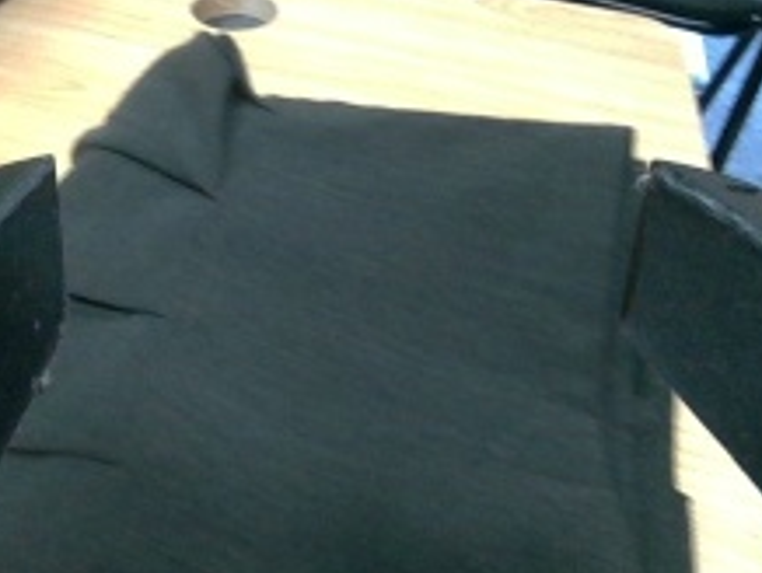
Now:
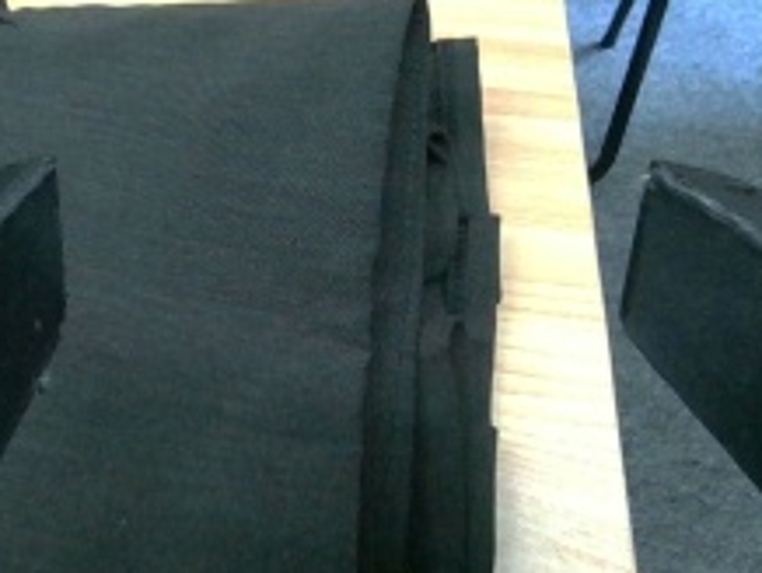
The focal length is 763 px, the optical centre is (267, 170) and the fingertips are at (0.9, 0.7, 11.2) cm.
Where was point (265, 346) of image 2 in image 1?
[514, 405]
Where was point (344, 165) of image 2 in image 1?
[573, 265]
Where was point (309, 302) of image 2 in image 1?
[548, 372]
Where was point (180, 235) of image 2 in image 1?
[434, 306]
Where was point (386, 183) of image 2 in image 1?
[609, 284]
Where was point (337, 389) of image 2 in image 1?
[581, 446]
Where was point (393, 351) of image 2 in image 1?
[617, 421]
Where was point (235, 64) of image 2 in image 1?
[473, 170]
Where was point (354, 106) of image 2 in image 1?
[581, 218]
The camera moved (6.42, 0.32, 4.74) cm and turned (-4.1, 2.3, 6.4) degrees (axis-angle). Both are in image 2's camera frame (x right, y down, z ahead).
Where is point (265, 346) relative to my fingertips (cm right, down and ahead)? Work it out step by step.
Match in image 1: (514, 405)
Lens distortion: small
Corrected for the turn = (514, 405) rotated by (4.1, -2.3, -6.4) degrees = (497, 318)
Parallax in x = 497 - 265 = 232 px
Pixels from centre = 497 - 267 = 230 px
Depth = (focal length * move right - pixels from centre * move ahead) / parallax = (763 * 6.42 - 230 * 4.74) / 232 = (4898.46 - 1090.2) / 232 = 3808.26 / 232 = 16.4 cm
Right of the camera = (x - centre x) * depth / focal length = (265 - 267) * 16.4 / 763 = 0.0 cm
Down from the camera = (y - centre y) * depth / focal length = (346 - 170) * 16.4 / 763 = 3.8 cm
Offset = (right, down, depth) - fingertips = (0.0, 3.8, 16.4) - (0.9, 0.7, 11.2) = (-0.9, 3.1, 5.2) cm
Between the fingers? no
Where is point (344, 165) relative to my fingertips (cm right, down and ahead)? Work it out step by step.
Match in image 1: (573, 265)
Lens distortion: small
Corrected for the turn = (573, 265) rotated by (4.1, -2.3, -6.4) degrees = (542, 177)
Parallax in x = 542 - 344 = 198 px
Pixels from centre = 542 - 267 = 275 px
Depth = (focal length * move right - pixels from centre * move ahead) / parallax = (763 * 6.42 - 275 * 4.74) / 198 = (4898.46 - 1303.5) / 198 = 3594.96 / 198 = 18.2 cm
Right of the camera = (x - centre x) * depth / focal length = (344 - 267) * 18.2 / 763 = 1.8 cm
Down from the camera = (y - centre y) * depth / focal length = (165 - 170) * 18.2 / 763 = -0.1 cm
Offset = (right, down, depth) - fingertips = (1.8, -0.1, 18.2) - (0.9, 0.7, 11.2) = (0.9, -0.8, 7.0) cm
Between the fingers? no
